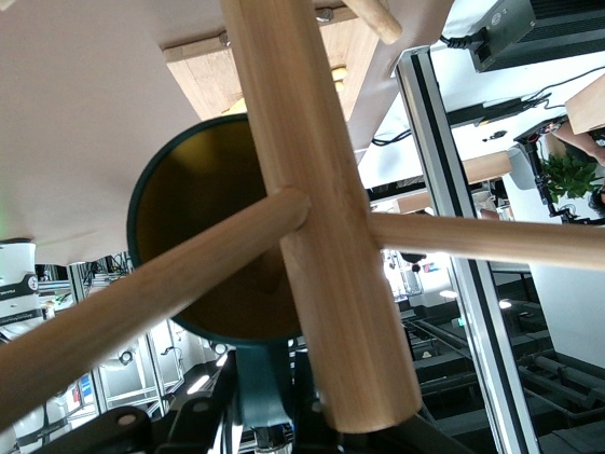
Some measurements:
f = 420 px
Question: Roughly how far is the point at column 366, row 168 from the point at column 258, row 188 in the actual scene? Round it.
Answer: about 120 cm

Question: Check if the point at column 258, row 188 is closer to camera than the point at column 540, row 243.
Answer: nope

Question: How far from the camera would you say the point at column 366, row 168 is? Round it.
Answer: about 133 cm

Question: How far off is the point at column 50, row 135 from whoever took this picture? Round it.
Answer: about 55 cm

Question: What distance separates the point at column 119, row 134 from the camera? Round it.
Answer: about 60 cm

